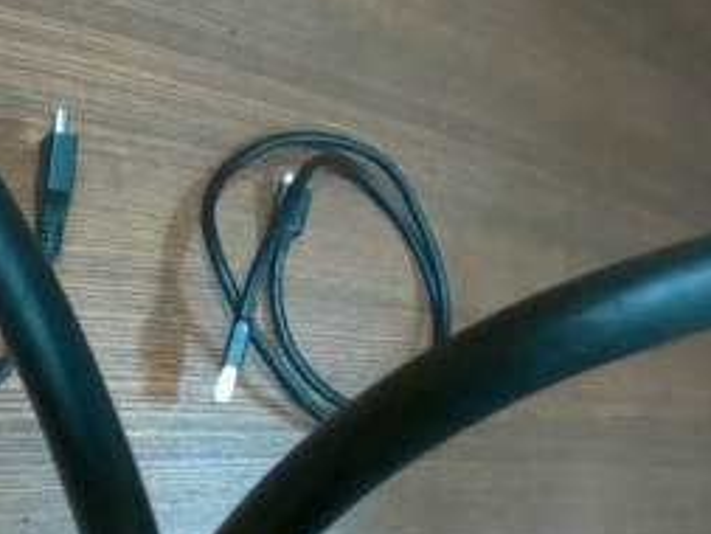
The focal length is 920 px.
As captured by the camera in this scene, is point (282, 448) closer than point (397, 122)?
Yes

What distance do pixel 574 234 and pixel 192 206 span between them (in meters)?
0.288

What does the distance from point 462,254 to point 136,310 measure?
21.0cm

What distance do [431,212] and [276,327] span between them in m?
0.131

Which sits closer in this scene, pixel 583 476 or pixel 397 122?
pixel 397 122

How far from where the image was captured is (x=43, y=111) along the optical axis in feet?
1.070

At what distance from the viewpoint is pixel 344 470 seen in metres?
0.070

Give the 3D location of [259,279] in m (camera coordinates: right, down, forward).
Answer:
(-0.041, 0.005, 0.380)

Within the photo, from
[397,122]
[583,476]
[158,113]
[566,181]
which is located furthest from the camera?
[566,181]

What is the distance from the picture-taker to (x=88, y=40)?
1.143 feet

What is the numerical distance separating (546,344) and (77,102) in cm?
30.4

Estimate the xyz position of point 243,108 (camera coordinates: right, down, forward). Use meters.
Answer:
(-0.050, -0.069, 0.401)

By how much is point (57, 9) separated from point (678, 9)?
1.833ft

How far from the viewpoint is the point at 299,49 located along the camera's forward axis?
0.436 meters

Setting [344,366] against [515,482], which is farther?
[515,482]

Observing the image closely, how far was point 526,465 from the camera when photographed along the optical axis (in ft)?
1.629

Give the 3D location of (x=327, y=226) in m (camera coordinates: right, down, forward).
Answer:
(-0.014, -0.018, 0.425)

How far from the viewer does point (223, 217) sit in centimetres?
37.9

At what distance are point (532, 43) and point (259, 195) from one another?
267 mm

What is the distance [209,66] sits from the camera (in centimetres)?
39.3

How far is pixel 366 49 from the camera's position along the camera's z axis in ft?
1.554

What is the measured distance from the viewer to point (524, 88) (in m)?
0.575

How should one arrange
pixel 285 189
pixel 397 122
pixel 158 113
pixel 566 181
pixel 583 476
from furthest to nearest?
pixel 566 181
pixel 583 476
pixel 397 122
pixel 285 189
pixel 158 113
